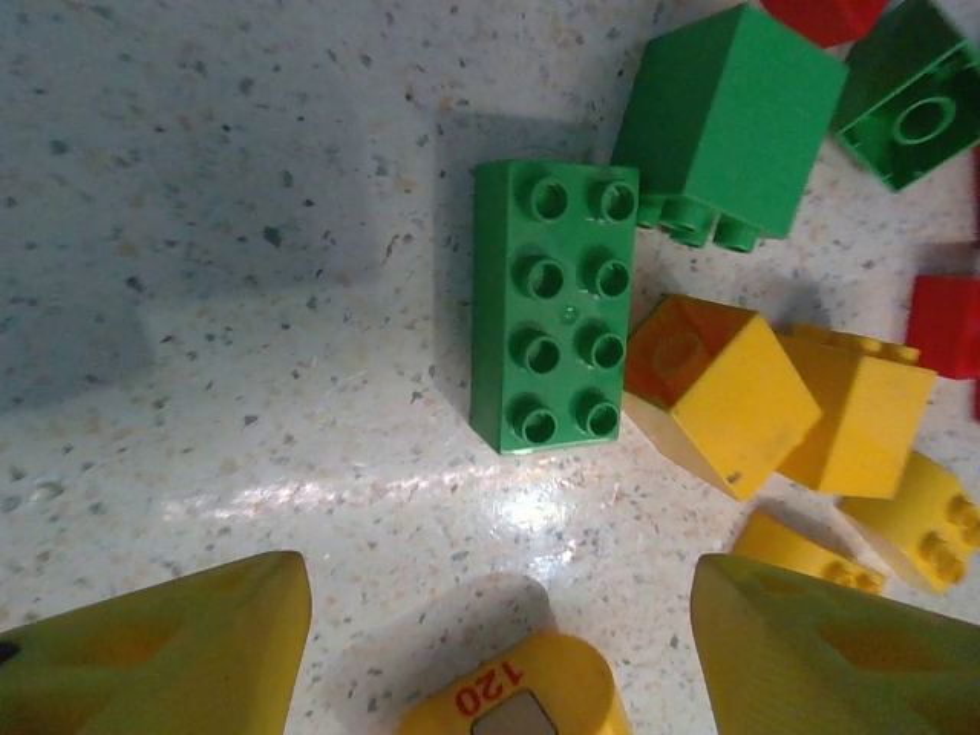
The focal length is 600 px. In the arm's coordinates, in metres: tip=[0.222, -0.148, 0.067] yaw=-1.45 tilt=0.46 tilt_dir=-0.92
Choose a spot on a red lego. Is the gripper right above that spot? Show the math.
Red lego: at (944, 320)
Spot straight below the gripper: (405, 453)
Gap right in the picture ≈ 0.175 m
Gap up in the picture ≈ 0.024 m
Picture right, in the arm's axes = (cos(yaw), sin(yaw)) = (cos(-1.45), sin(-1.45)) = (0.121, -0.993)
Picture up, in the arm's axes = (-sin(yaw), cos(yaw)) = (0.993, 0.121)
Move = gap right · picture right + gap up · picture up = 0.175 · (0.121, -0.993) + 0.024 · (0.993, 0.121) = (0.045, -0.171) m
New position = tip + move = (0.222, -0.148) + (0.045, -0.171) = (0.267, -0.319) m
Length of the move = √(0.045² + (-0.171)²) = 0.177 m
Lined up (within 0.02 m)? 0.177 ≥ 0.02, so no
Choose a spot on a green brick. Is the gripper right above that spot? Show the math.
Green brick: at (553, 222)
Spot straight below the gripper: (405, 453)
Gap right in the picture ≈ 0.028 m
Gap up in the picture ≈ 0.055 m
Picture right, in the arm's axes = (cos(yaw), sin(yaw)) = (cos(-1.45), sin(-1.45)) = (0.121, -0.993)
Picture up, in the arm's axes = (-sin(yaw), cos(yaw)) = (0.993, 0.121)
Move = gap right · picture right + gap up · picture up = 0.028 · (0.121, -0.993) + 0.055 · (0.993, 0.121) = (0.058, -0.021) m
New position = tip + move = (0.222, -0.148) + (0.058, -0.021) = (0.280, -0.169) m
Length of the move = √(0.058² + (-0.021)²) = 0.062 m
Lined up (within 0.02 m)? 0.062 ≥ 0.02, so no
